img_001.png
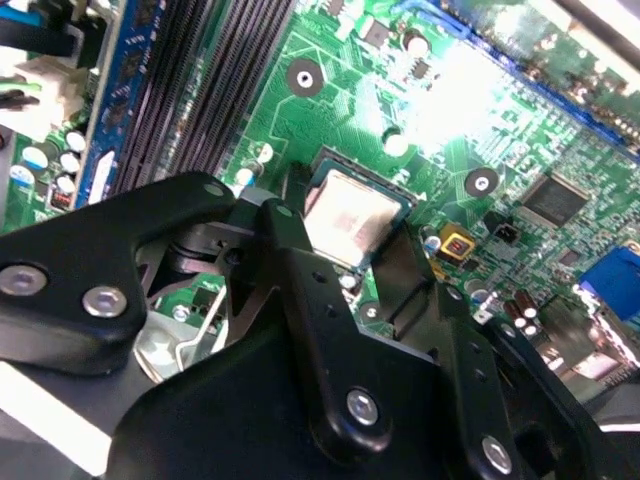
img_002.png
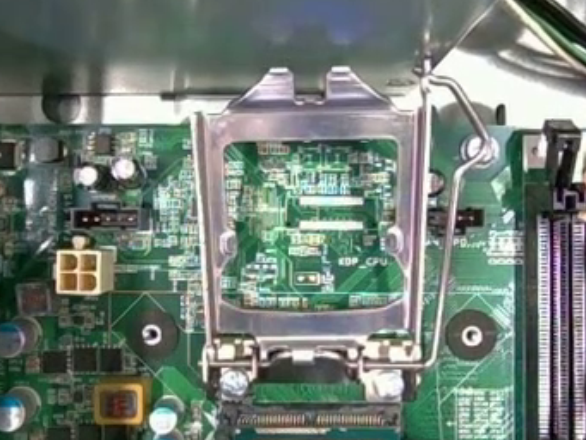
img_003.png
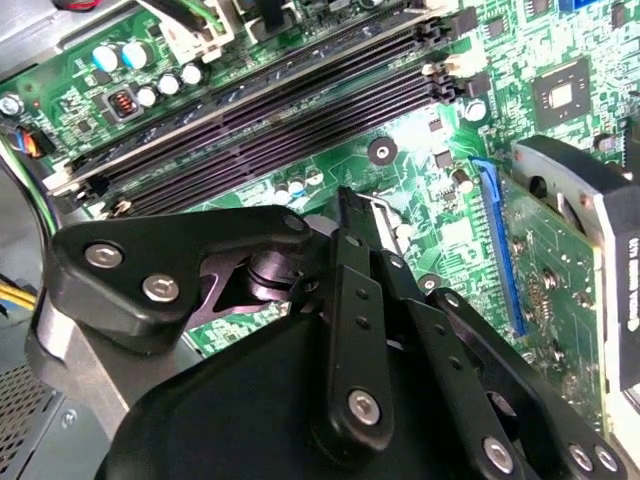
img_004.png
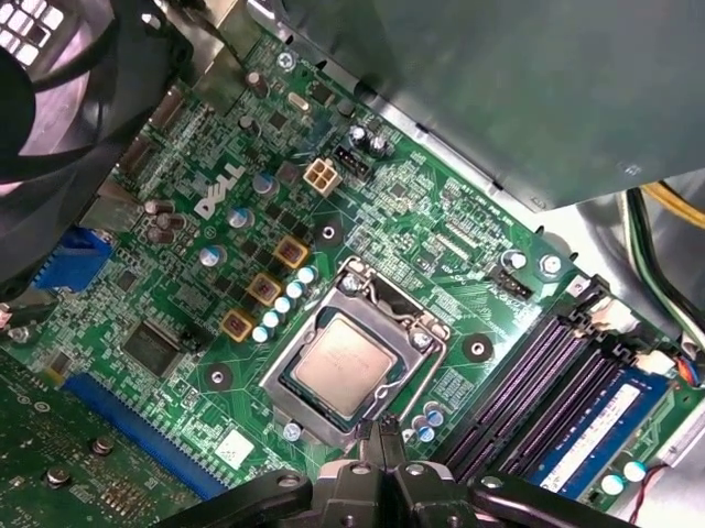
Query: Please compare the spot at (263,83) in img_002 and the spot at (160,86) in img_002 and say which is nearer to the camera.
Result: spot at (263,83) in img_002
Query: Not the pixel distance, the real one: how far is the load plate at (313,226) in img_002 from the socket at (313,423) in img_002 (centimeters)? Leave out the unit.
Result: 4.5
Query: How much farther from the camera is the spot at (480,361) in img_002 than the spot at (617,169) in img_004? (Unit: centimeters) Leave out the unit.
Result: 5.3
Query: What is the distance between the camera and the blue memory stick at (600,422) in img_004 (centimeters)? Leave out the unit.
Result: 15.2
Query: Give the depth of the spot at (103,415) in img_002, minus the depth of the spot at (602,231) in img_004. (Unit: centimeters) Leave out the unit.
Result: -2.5
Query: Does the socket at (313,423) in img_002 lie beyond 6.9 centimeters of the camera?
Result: yes
